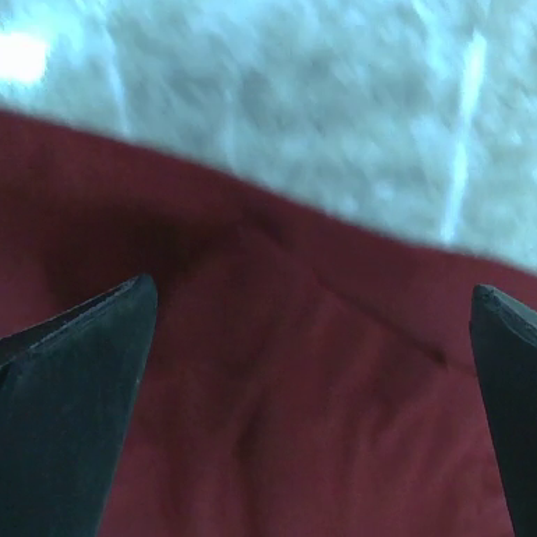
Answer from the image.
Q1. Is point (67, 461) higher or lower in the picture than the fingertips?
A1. lower

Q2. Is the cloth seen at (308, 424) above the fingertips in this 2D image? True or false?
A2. false

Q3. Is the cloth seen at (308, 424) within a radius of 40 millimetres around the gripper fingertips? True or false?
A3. false

